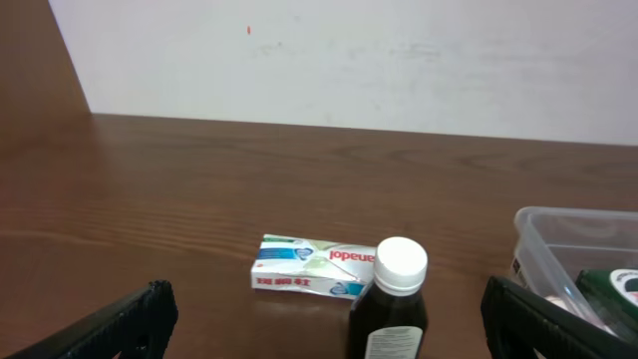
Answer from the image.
claw tip to the bottle located at <389, 317> distance ... 117 mm
